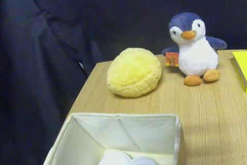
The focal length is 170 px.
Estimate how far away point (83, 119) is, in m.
0.272
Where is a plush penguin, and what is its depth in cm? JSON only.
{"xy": [193, 49], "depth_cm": 43.2}
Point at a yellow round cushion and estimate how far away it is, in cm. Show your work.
Location: (133, 71)
Edges: (106, 72), (162, 72)
Apparent size = 162 - 106 = 56 px
True size ~ 15.4 cm
Distance from the camera = focal length * true size / apparent size = 170 * 15.4 / 56 = 46.8 cm
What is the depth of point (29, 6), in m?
0.577
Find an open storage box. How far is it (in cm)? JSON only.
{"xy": [78, 152], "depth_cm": 27.9}
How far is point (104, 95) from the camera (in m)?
0.548
